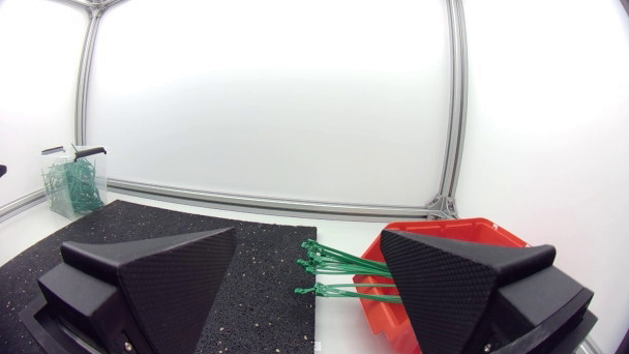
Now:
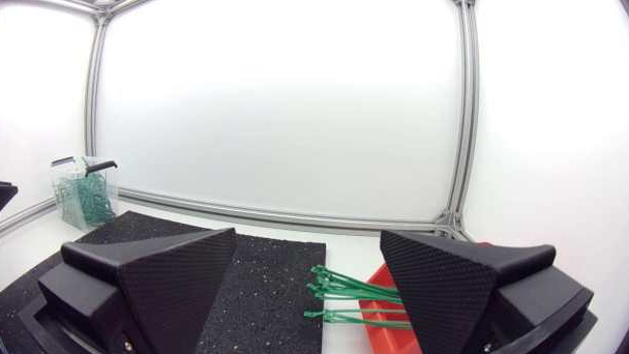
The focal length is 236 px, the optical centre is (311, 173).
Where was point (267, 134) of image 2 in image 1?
[257, 119]
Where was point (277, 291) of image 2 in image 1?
[267, 272]
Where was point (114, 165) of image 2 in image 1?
[103, 151]
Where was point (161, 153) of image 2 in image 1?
[151, 142]
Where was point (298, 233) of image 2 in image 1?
[288, 218]
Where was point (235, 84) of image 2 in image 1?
[226, 71]
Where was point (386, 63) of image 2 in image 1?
[375, 50]
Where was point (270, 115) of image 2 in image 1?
[260, 101]
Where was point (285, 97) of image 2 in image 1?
[275, 83]
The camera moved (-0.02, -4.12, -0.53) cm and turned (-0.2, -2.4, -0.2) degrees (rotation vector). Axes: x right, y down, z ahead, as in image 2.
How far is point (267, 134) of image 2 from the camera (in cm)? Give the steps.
Match in image 1: (257, 119)
Lens distortion: small
With the camera's turn undone = (257, 119) rotated by (0.2, 2.4, 0.2) degrees = (267, 118)
Shift in y = 118 - 134 = -16 px
Pixels from centre = 118 - 173 = -55 px
Depth = (focal length * move down - pixels from centre * move ahead) / shift = (236 * (-4.12) - (-55) * (-0.53)) / (-16) = (-972.32 - 29.15) / (-16) = -1001.47 / (-16) = 62.6 cm
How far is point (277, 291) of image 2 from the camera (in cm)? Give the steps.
Match in image 1: (267, 272)
Lens distortion: too large to triangulate
Estimated depth ≈ 35.9 cm
